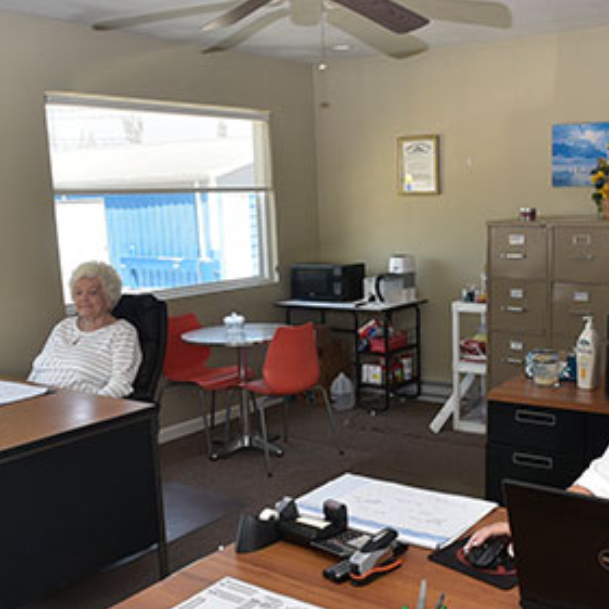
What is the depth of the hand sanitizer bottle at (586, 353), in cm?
315.2
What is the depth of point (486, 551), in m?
1.62
